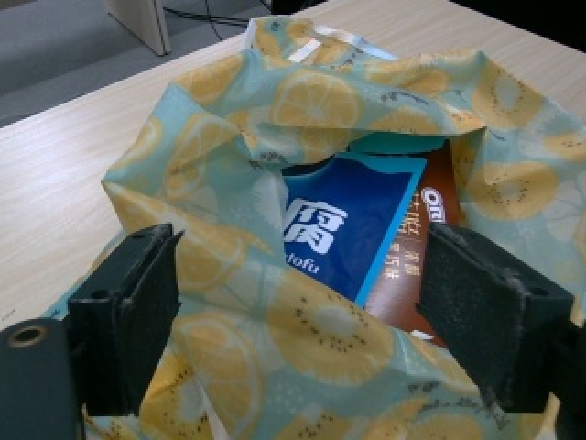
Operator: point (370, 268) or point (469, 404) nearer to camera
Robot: point (469, 404)
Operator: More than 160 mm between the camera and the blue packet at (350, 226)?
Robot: yes
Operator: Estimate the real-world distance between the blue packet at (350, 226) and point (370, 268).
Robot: 28 mm
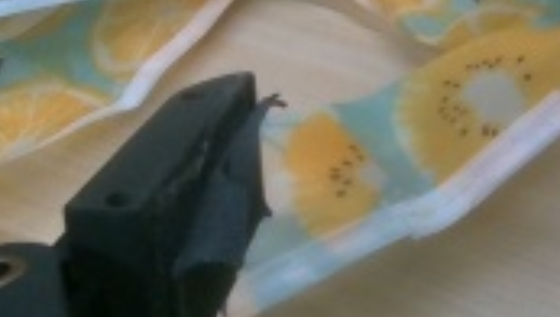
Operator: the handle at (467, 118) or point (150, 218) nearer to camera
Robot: point (150, 218)
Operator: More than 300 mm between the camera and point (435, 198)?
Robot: no
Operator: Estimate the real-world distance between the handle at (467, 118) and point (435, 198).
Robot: 21 mm
